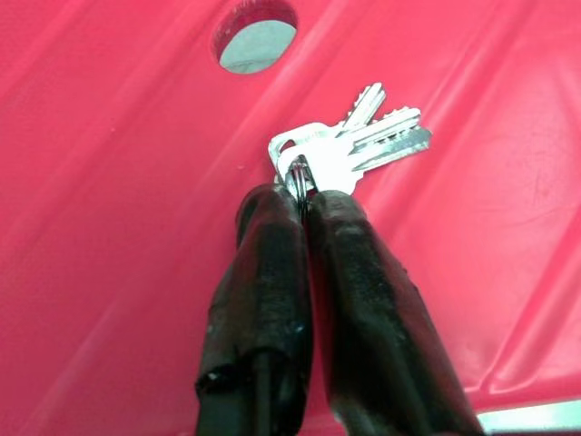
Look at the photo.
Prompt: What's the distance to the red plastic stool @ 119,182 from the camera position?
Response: About 11.8 centimetres

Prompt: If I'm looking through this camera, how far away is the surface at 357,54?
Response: About 11.9 centimetres

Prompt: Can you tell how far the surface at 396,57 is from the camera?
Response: About 11.4 centimetres

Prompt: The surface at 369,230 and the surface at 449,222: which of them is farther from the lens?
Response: The surface at 449,222

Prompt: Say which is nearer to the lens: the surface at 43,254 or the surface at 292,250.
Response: The surface at 292,250

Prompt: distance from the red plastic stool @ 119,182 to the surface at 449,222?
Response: About 10.2 centimetres

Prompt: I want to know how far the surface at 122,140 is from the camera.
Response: About 12.2 centimetres

